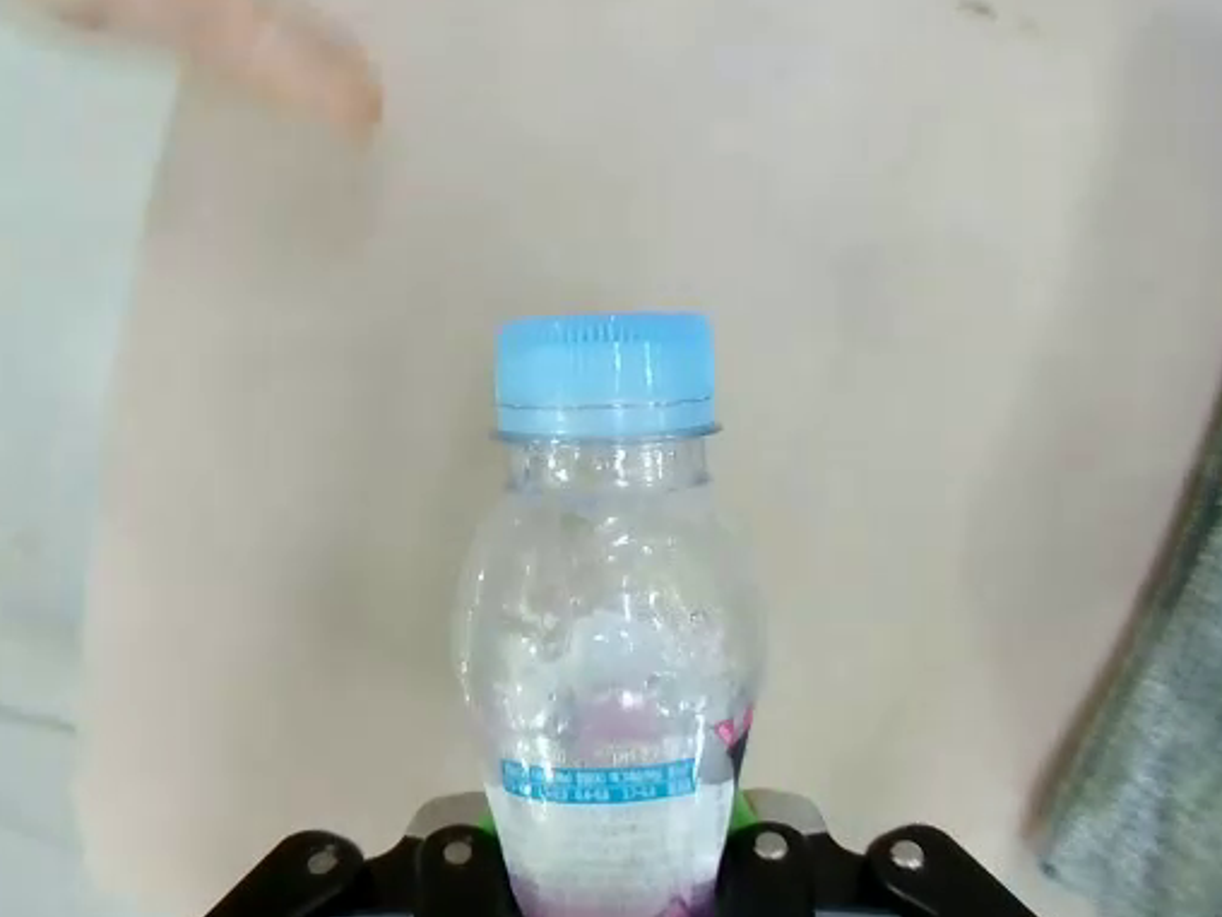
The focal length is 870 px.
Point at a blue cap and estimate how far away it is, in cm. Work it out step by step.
Position in the image: (578, 376)
Opposite edges: (496, 380), (712, 373)
Span in pixels = √((712 - 496)² + (380 - 373)²) = 216 px
Actual span ≈ 2.8 cm
Depth = focal length · actual span / span in pixels = 870 · 2.8 / 216 = 11.3 cm
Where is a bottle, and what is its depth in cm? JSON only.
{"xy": [604, 626], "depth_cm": 10.2}
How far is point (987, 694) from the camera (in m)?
0.22
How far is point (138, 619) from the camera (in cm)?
21.1
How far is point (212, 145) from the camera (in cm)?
17.1
